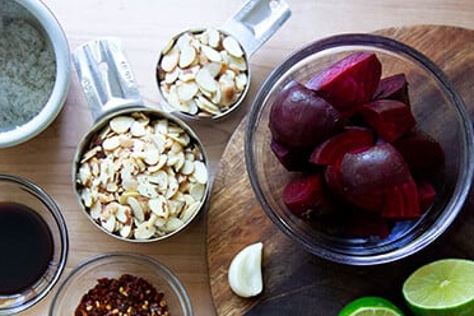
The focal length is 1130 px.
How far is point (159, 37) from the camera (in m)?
0.70
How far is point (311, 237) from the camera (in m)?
0.67
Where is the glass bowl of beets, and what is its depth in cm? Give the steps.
Position in the image: (361, 149)
Endpoints: (282, 63), (437, 236)
Span in pixels = √((437 − 282)² + (236 − 63)²) = 232 px
Actual span ≈ 13.4 cm
Distance from the camera = focal length × actual span / span in pixels = 1130 × 13.4 / 232 = 65.3 cm
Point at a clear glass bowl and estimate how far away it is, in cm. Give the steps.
Position in the image: (430, 119)
Endpoints: (246, 152), (473, 147)
Span in pixels = √((473 − 246)² + (152 − 147)²) = 227 px
Actual span ≈ 13.4 cm
Distance from the camera = focal length × actual span / span in pixels = 1130 × 13.4 / 227 = 66.7 cm
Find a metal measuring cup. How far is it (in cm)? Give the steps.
Position in the image: (134, 153)
Endpoints: (91, 41), (165, 237)
Span in pixels = √((165 − 91)² + (237 − 41)²) = 210 px
Actual span ≈ 12.5 cm
Distance from the camera = focal length × actual span / span in pixels = 1130 × 12.5 / 210 = 67.3 cm
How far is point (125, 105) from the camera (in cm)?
67.8
